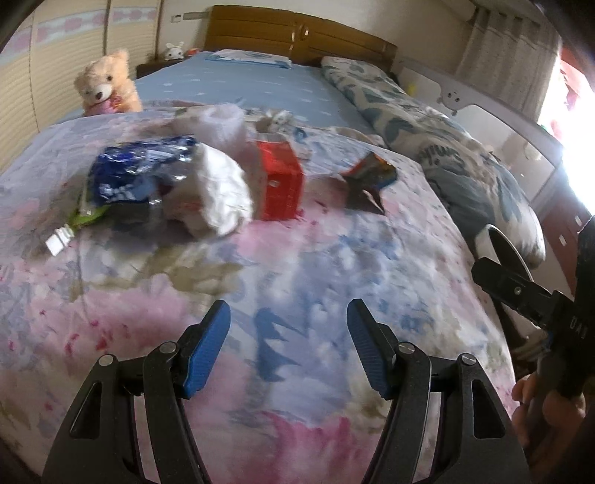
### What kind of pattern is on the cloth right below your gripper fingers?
It has a soft floral pattern in pink, blue and other muted colours.

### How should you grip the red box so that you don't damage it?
Gently, by its opposite sides

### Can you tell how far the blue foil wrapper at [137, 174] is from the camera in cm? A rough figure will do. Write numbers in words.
thirteen centimetres

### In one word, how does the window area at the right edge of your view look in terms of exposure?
Overexposed

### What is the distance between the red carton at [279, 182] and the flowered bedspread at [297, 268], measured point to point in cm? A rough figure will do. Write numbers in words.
seven centimetres

